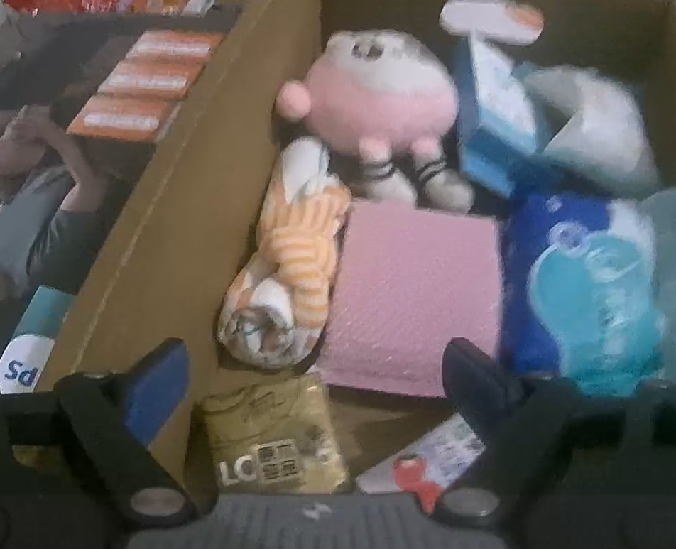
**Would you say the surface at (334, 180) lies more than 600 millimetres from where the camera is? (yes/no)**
No.

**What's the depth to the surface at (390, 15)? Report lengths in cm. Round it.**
36 centimetres.

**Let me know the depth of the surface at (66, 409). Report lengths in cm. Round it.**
8 centimetres.

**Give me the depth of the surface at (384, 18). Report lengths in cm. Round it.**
37 centimetres.

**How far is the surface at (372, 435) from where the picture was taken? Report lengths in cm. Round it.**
23 centimetres.

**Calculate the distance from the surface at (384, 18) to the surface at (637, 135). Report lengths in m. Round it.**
0.20 metres.

